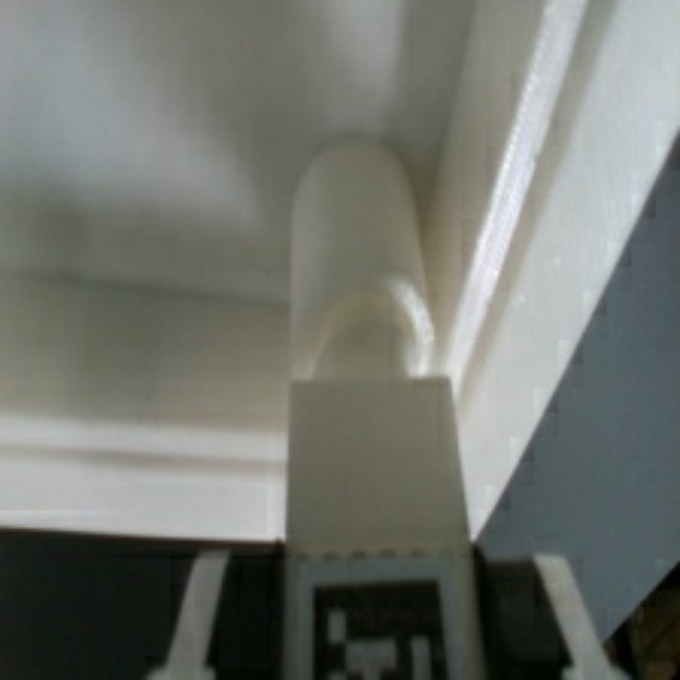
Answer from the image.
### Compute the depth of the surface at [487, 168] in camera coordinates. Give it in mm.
97

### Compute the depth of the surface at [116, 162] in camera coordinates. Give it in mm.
116

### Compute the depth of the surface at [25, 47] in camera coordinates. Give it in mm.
102

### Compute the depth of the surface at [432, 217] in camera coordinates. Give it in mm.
127

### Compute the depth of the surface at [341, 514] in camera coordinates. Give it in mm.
72

